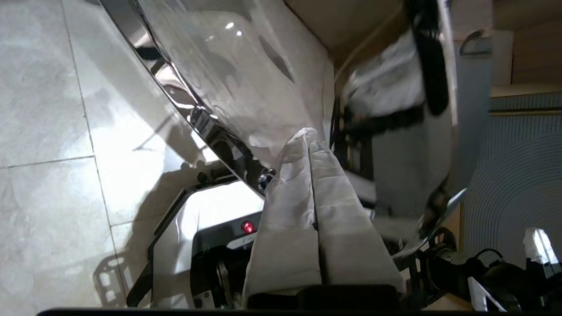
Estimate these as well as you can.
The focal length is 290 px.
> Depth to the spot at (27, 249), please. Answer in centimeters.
The camera is 73.0 centimeters from the spot at (27, 249).
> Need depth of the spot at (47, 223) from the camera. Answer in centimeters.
Estimated at 74.1 centimeters.
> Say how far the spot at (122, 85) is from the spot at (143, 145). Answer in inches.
They're about 7.0 inches apart.
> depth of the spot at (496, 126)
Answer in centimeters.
Maybe 107.7 centimeters.
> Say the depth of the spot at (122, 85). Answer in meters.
It's roughly 0.788 meters from the lens.
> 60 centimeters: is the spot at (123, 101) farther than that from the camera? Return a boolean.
true
